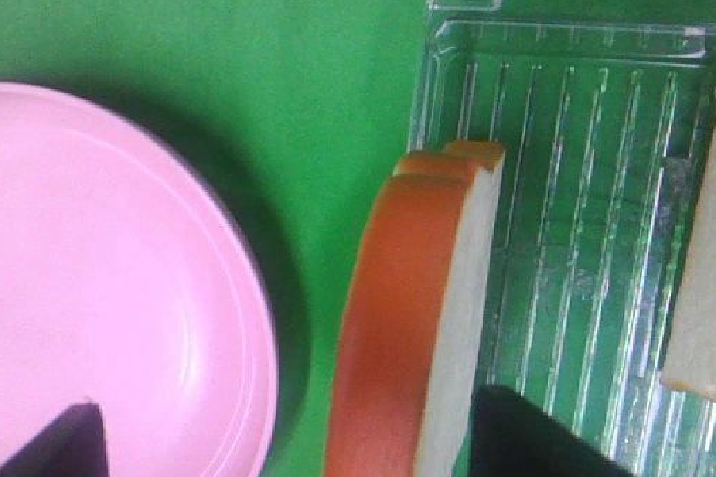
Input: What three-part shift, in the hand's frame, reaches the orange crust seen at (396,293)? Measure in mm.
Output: Move 27 millimetres right, 12 millimetres up and 37 millimetres forward.
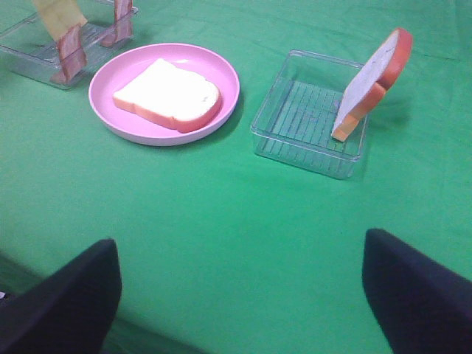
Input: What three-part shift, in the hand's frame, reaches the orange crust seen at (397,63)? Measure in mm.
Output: Move 184 millimetres right, 30 millimetres up and 317 millimetres forward.
